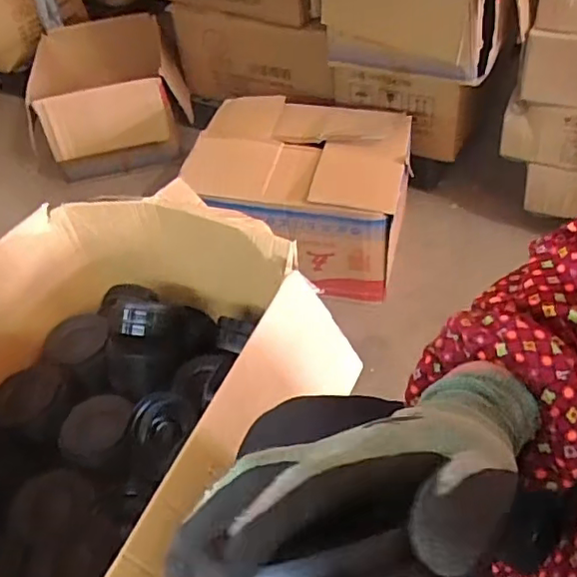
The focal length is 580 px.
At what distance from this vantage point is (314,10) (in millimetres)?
1845

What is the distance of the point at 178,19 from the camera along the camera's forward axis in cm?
215.1

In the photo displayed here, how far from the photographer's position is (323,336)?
0.84 m

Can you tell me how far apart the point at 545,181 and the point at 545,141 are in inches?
5.15

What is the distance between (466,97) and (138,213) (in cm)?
104.9

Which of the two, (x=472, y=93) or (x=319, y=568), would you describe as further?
(x=472, y=93)

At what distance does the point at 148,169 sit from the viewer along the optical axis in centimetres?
241.0

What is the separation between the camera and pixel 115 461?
2.980 ft

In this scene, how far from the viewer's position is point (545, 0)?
1333 mm

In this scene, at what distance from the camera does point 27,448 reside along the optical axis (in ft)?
3.20

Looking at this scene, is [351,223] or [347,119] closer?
[351,223]

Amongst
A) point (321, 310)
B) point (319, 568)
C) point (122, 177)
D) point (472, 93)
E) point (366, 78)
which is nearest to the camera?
point (319, 568)

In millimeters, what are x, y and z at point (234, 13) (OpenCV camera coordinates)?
(-188, -957, 1969)

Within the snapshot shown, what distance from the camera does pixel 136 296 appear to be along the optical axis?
1150mm

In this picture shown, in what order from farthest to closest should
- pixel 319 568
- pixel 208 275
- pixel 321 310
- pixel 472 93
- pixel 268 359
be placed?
pixel 472 93
pixel 208 275
pixel 321 310
pixel 268 359
pixel 319 568

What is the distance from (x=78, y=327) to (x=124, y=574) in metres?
0.55

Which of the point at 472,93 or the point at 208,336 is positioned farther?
the point at 472,93

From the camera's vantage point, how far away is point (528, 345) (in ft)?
1.02

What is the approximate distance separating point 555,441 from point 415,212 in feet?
5.59

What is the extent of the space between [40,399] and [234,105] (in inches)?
42.58

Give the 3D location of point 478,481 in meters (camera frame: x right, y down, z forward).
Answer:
(0.073, 0.074, 0.225)

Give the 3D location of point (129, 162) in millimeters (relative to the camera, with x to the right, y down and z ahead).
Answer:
(-643, -514, 2340)

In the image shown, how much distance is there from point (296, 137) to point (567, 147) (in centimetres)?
73.8
